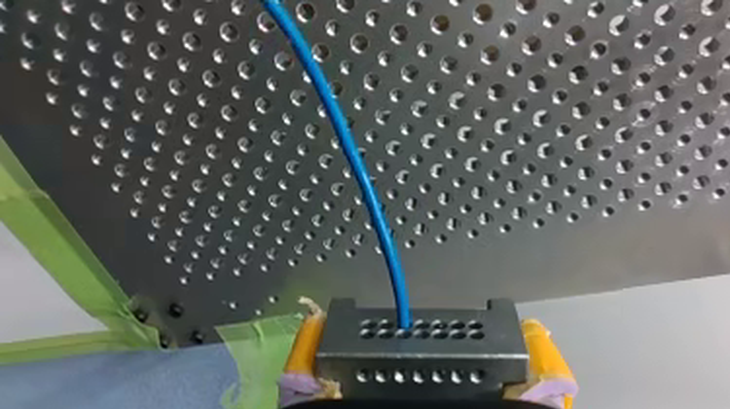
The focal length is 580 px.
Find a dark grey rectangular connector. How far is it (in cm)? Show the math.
Location: (448, 359)
Edges: (320, 349), (524, 349)
Size in the image = 524 - 320 = 204 px
Physical size: about 3.9 cm
Depth = focal length * physical size / size in the image = 580 * 3.9 / 204 = 11.1 cm
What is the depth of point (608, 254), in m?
0.367
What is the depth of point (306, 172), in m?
0.338
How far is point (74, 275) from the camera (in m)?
0.408
